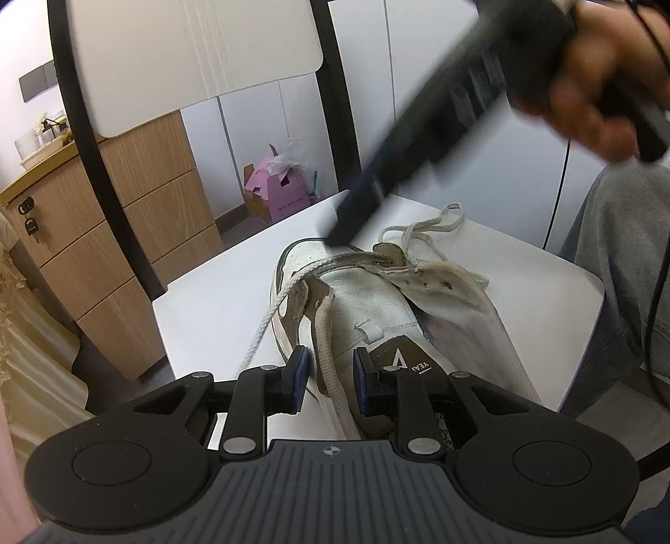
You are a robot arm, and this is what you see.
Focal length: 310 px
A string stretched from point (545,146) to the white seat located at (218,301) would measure 21.0 inches.
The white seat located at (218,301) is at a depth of 11.8 inches.
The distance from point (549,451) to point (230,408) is 3.1 inches.
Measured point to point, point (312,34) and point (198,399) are 16.6 inches apart.
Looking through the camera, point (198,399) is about 3.0 inches away.
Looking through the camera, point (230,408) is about 2.9 inches away.
